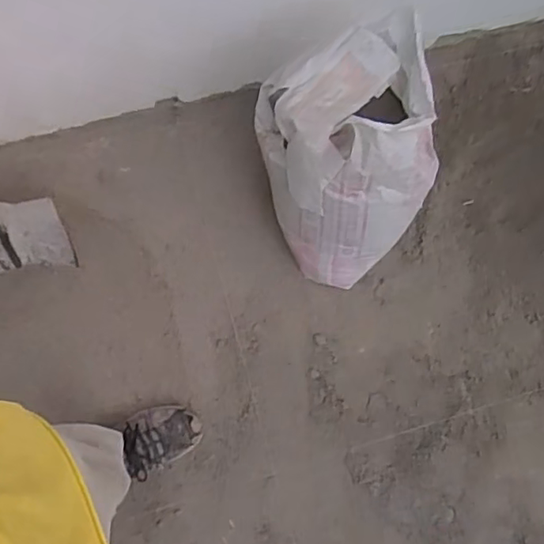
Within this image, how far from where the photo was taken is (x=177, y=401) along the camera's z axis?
123.5cm

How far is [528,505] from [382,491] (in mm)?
300

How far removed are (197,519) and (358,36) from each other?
0.94 m

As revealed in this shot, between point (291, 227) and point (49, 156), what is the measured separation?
1.940 feet

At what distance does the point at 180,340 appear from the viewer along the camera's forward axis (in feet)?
4.13

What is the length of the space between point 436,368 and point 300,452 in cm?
34.1

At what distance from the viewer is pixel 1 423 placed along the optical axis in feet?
1.36

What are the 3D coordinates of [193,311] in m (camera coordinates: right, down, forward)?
(-0.167, 0.083, 1.280)

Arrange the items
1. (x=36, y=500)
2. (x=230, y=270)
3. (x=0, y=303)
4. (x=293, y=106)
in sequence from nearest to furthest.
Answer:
(x=36, y=500), (x=293, y=106), (x=0, y=303), (x=230, y=270)

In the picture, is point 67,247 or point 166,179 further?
point 166,179

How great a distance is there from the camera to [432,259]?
4.422 feet

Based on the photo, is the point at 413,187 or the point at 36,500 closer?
the point at 36,500

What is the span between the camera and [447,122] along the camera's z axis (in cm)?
142.3

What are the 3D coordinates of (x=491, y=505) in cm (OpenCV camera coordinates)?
(44.1, 47.0, 119.9)

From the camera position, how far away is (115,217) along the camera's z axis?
139.2 centimetres

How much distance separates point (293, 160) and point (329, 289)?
0.35m

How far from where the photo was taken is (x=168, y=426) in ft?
3.80

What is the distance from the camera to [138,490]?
1152 millimetres

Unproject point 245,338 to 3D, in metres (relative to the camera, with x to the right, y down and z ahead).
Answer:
(-0.056, 0.139, 1.269)

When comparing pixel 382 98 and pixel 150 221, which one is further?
pixel 150 221

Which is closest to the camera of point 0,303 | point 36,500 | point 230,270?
point 36,500

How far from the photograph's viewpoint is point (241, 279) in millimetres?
1299

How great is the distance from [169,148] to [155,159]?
0.04 metres
